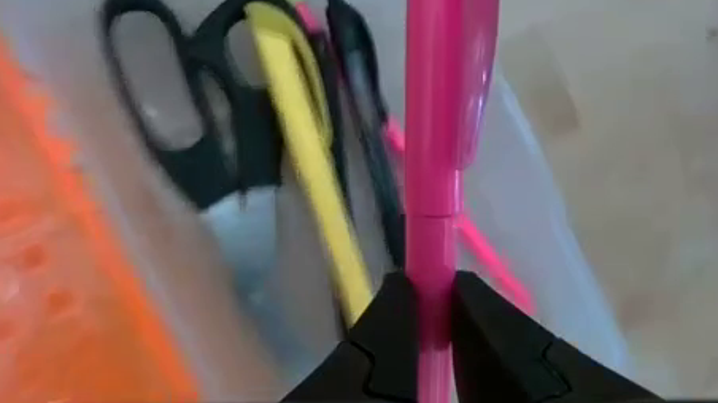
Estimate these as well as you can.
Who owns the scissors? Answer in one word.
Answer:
Unknown
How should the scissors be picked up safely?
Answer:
By the handles, blades kept closed.
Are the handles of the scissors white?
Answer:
No, the scissors have black handles.
Of the spot at x=531, y=365 and the yellow pen at x=312, y=148, which lies nearer to the camera?
Answer:
Comparing how far the spot at x=531, y=365 and the yellow pen at x=312, y=148 are from the camera, the nearer is the spot at x=531, y=365.
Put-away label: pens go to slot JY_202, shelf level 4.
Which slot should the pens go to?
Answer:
The pens should go to slot JY_202.
